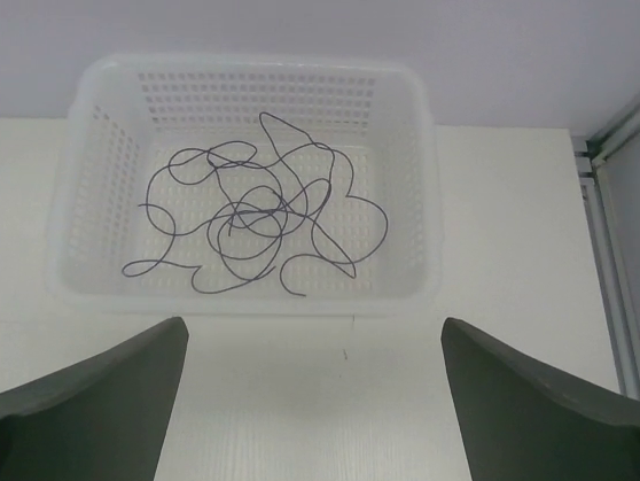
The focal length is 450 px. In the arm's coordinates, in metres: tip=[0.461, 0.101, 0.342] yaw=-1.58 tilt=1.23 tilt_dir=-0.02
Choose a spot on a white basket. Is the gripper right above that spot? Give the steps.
White basket: at (143, 108)
Spot straight below the gripper: (304, 408)
Error right in the image ≈ -0.182 m
Error up in the image ≈ 0.314 m
Image right, in the arm's axes = (cos(yaw), sin(yaw)) = (cos(-1.58), sin(-1.58)) = (-0.009, -1.000)
Image up, in the arm's axes = (-sin(yaw), cos(yaw)) = (1.000, -0.009)
Move = error right × image right + error up × image up = -0.182 × (-0.009, -1.000) + 0.314 × (1.000, -0.009) = (0.316, 0.179) m
Goal = tip + move = (0.461, 0.101) + (0.316, 0.179) = (0.777, 0.280) m
Distance to move = √(0.316² + 0.179²) = 0.363 m
Lined up (within 0.02 m)? 0.363 ≥ 0.02, so no
